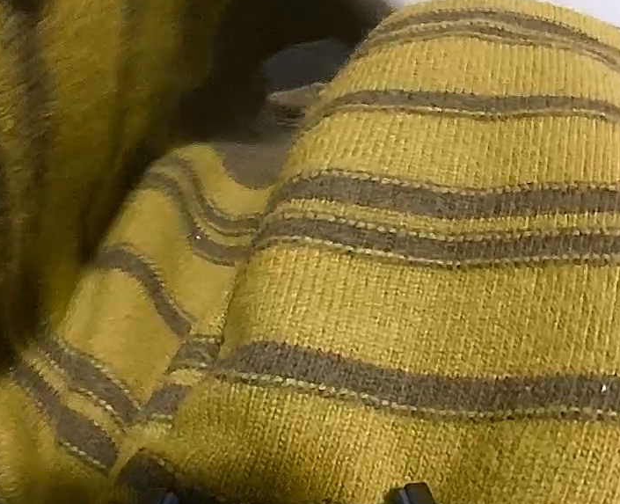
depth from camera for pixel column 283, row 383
4.3 inches
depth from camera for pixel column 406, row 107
5.7 inches
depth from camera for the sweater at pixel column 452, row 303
4.5 inches
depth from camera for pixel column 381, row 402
4.2 inches
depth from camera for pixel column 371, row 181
5.3 inches
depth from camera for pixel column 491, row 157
5.1 inches
